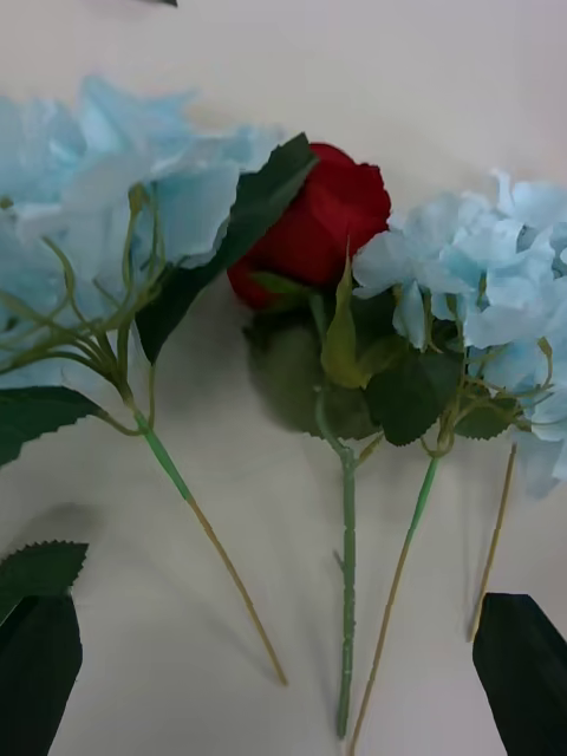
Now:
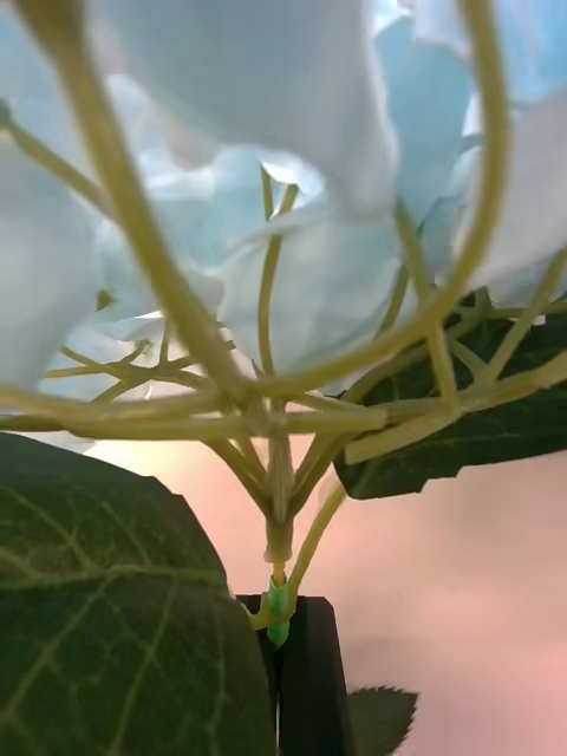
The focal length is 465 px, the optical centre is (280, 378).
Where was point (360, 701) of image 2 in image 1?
[30, 555]
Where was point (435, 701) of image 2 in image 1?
[114, 562]
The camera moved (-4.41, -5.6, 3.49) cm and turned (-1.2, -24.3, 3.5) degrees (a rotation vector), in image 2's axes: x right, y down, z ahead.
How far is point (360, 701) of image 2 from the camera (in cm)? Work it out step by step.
In image 1: (30, 555)
Lens distortion: small
Corrected for the turn = (30, 555) rotated by (1.2, 24.3, -3.5) degrees = (258, 532)
Shift in y = 532 - 701 = -169 px
Pixels from centre = 532 - 378 = 154 px
Depth = (focal length × move down - pixels from centre × move ahead) / shift = (465 × (-5.6) - 154 × 3.49) / (-169) = (-2604 - 537.46) / (-169) = -3141.46 / (-169) = 18.6 cm
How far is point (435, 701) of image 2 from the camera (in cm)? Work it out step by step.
In image 1: (114, 562)
Lens distortion: small
Corrected for the turn = (114, 562) rotated by (1.2, 24.3, -3.5) degrees = (329, 545)
Shift in y = 545 - 701 = -156 px
Pixels from centre = 545 - 378 = 167 px
Depth = (focal length × move down - pixels from centre × move ahead) / shift = (465 × (-5.6) - 167 × 3.49) / (-156) = (-2604 - 582.83) / (-156) = -3186.83 / (-156) = 20.4 cm
